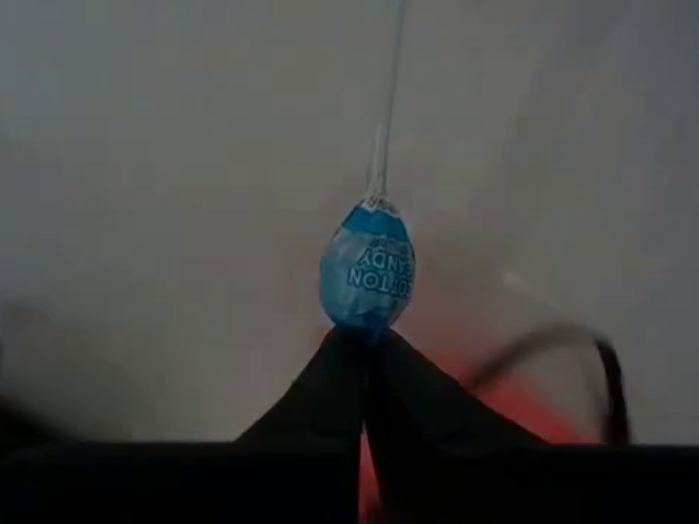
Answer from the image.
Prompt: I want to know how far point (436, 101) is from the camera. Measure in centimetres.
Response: Depth: 25.3 cm.

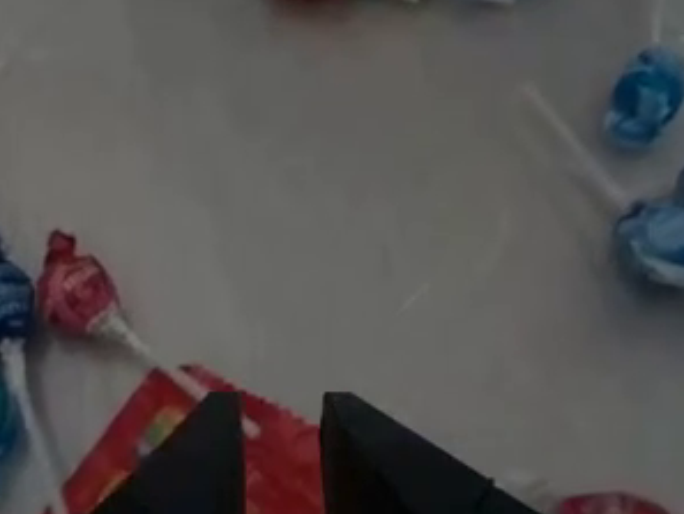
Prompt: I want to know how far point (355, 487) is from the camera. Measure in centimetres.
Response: Depth: 8.6 cm.

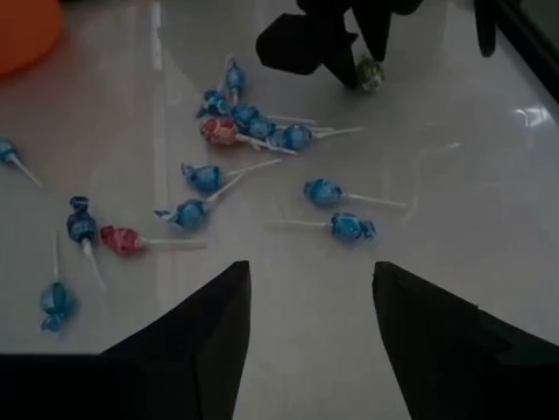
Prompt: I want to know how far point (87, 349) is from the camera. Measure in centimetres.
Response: Depth: 26.7 cm.

